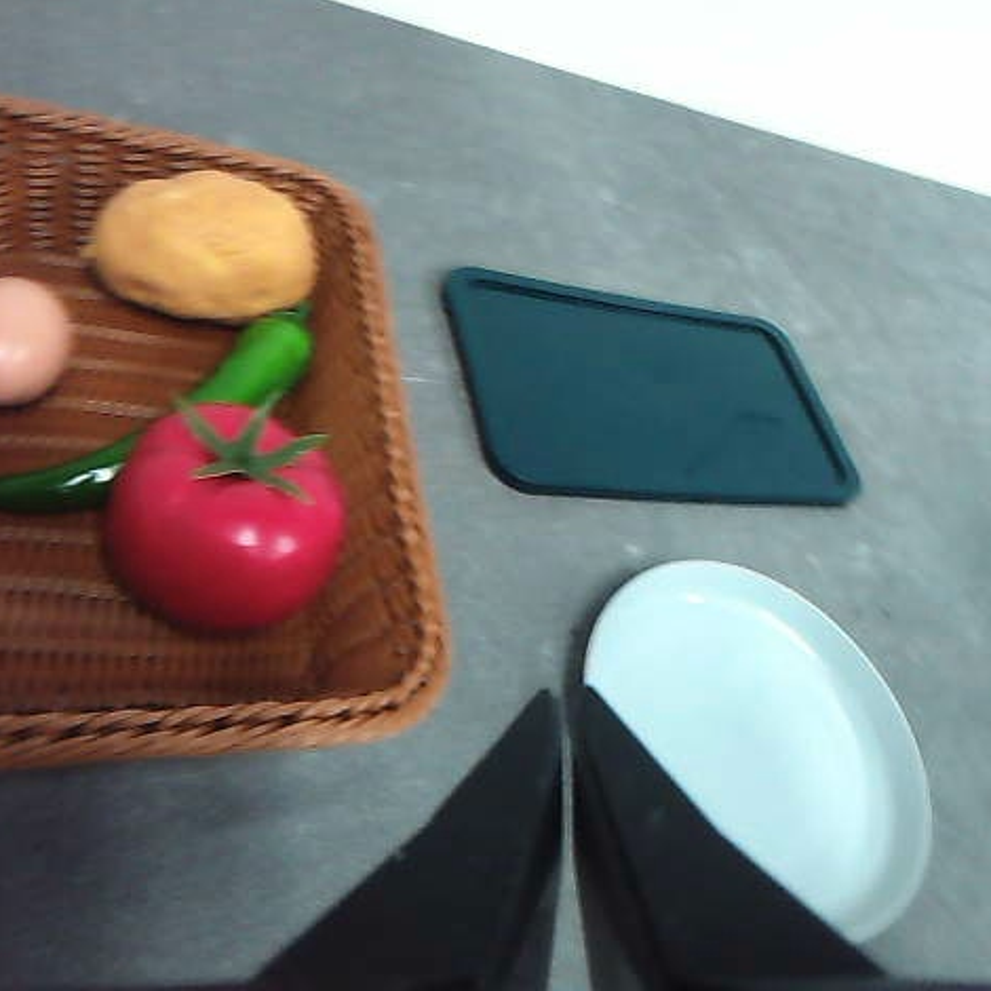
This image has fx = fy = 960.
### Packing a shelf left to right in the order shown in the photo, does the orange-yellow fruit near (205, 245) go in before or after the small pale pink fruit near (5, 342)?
after

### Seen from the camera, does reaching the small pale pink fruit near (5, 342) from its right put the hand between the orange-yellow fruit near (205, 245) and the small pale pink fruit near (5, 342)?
yes

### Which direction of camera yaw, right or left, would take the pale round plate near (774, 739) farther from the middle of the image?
left

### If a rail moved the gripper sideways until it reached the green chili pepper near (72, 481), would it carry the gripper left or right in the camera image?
left

